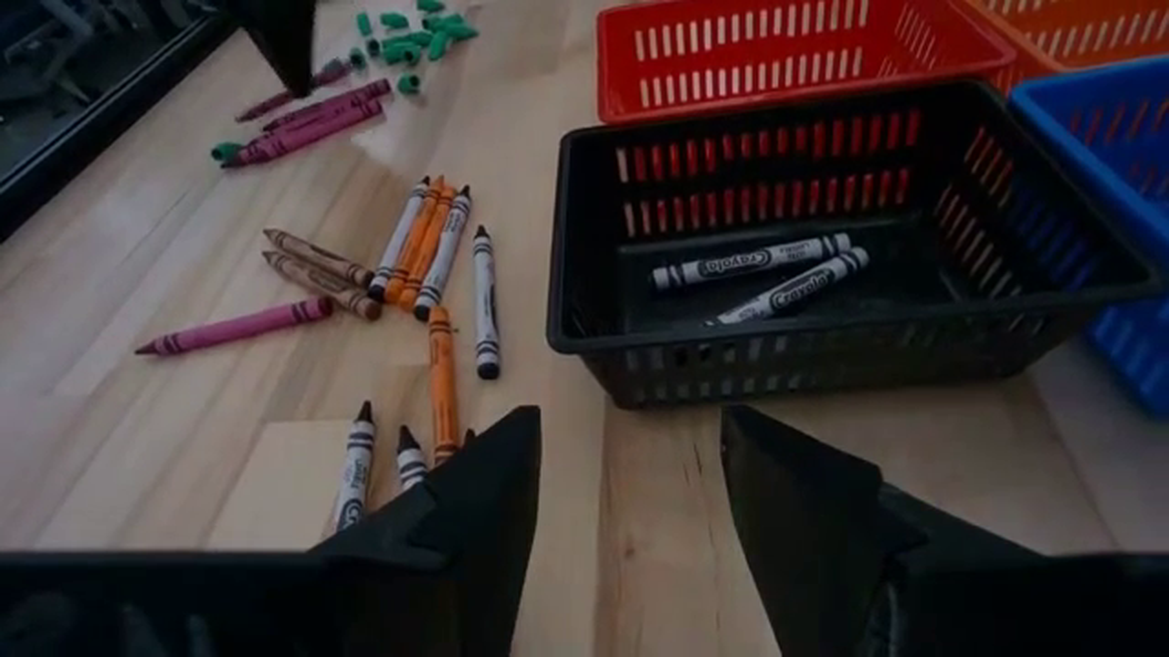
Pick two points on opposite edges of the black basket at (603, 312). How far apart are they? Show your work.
True size ≈ 15.3 cm
Opposite edges: (549, 270), (1104, 217)
Size in pixels = √((1104 - 549)² + (270 - 217)²) = 558 px
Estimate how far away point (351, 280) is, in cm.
27.4
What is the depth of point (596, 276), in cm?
21.7
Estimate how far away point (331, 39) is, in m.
0.513
